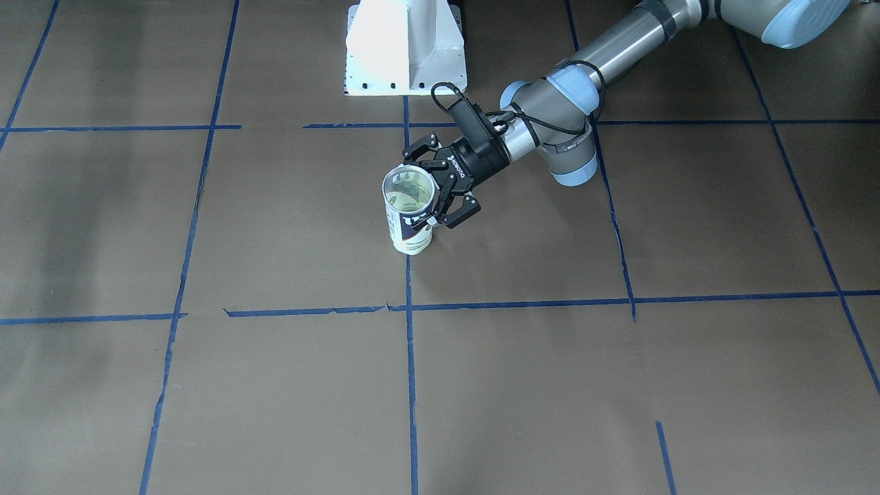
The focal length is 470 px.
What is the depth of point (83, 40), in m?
1.056
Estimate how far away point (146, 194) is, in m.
0.904
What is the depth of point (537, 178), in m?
0.960
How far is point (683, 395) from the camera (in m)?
0.790
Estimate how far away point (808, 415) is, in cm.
78.5
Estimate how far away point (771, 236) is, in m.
0.925
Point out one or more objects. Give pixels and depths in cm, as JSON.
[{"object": "clear tennis ball can", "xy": [407, 188], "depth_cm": 75.2}]
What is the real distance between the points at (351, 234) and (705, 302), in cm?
65.9
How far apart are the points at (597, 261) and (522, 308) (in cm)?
17.4
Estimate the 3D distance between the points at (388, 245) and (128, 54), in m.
0.734
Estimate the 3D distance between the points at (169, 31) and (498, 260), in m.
0.903
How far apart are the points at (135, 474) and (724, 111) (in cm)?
131.4
